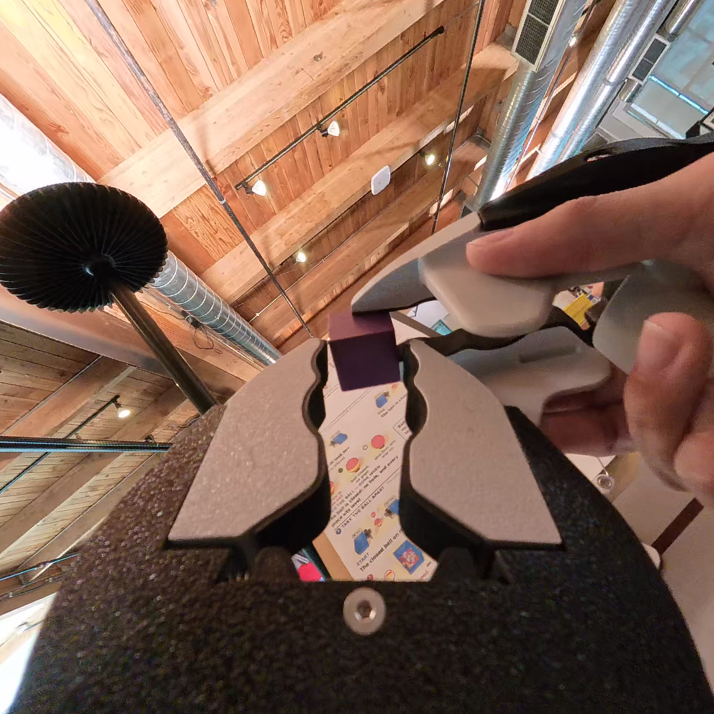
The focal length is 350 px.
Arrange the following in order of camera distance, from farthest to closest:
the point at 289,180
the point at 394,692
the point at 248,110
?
1. the point at 289,180
2. the point at 248,110
3. the point at 394,692

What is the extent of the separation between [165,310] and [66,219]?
2193mm

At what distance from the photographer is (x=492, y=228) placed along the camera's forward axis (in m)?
0.116

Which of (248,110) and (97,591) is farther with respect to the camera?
(248,110)

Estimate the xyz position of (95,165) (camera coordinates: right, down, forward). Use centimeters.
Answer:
(-162.9, -118.2, 227.7)

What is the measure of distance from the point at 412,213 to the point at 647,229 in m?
5.321

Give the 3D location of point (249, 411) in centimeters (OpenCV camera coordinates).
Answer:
(-2.8, 1.5, 9.1)

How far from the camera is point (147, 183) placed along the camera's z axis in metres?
2.307

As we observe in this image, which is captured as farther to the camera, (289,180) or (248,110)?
(289,180)

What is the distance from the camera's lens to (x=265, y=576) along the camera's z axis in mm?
55

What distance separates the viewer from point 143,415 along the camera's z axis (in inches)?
180.01

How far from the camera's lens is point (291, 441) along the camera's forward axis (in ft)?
0.266

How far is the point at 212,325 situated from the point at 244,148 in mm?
1325

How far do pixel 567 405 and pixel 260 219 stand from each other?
3.834m

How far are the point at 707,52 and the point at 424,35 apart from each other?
455.7cm

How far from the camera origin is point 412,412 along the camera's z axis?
0.104 meters

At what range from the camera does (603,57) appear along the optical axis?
4702 mm

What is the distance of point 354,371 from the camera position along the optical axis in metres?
0.136

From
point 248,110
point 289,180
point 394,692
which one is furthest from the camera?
point 289,180

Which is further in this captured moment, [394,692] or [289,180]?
[289,180]

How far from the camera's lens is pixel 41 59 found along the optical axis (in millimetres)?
1818

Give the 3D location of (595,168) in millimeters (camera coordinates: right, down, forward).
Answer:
(71, -56, 104)

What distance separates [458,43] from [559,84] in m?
2.392
